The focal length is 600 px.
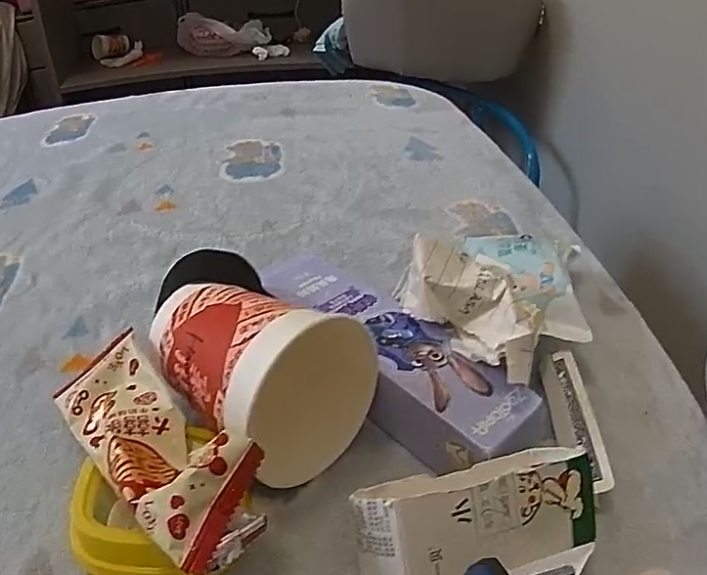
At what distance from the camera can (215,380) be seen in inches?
8.43

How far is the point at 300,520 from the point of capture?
221 millimetres

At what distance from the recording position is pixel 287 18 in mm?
1526

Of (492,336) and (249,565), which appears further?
(492,336)

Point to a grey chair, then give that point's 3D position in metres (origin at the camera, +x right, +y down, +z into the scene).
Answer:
(438, 10), at (0.160, -0.463, 0.925)

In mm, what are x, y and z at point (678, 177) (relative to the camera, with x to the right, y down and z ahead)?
(439, -165, 717)

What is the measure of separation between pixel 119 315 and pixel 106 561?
16.4 centimetres

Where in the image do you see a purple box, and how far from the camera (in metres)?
[448, 383], 0.246 metres

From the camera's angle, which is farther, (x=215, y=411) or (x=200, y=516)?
(x=215, y=411)

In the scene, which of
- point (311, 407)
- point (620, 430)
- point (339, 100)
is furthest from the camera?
point (339, 100)

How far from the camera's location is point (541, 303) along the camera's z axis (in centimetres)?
30.2

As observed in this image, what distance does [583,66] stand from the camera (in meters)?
0.914

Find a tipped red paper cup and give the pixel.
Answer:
(263, 373)

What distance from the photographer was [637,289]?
83.3cm

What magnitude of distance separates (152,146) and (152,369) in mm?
351

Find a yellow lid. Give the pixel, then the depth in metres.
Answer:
(96, 540), 0.182 metres

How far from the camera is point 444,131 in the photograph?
571 millimetres

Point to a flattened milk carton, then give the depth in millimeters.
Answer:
[466,529], 188 millimeters

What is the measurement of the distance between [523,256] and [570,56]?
781mm

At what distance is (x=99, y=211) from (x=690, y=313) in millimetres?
699

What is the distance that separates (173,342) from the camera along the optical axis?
23.6cm

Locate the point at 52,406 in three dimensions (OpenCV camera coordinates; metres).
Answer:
(-0.145, 0.055, 0.260)
